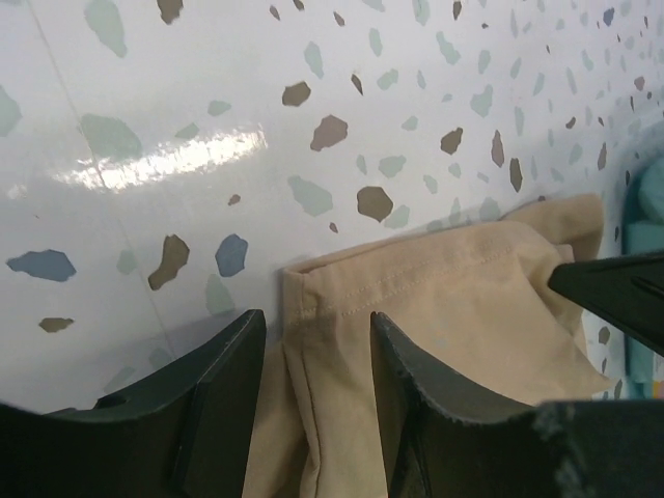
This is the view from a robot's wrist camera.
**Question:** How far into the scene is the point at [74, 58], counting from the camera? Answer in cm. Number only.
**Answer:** 11.9

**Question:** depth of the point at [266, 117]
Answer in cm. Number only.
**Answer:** 15.4

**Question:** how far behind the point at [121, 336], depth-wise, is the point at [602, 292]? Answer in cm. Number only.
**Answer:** 6.5

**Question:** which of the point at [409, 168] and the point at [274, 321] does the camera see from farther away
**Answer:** point at [409, 168]

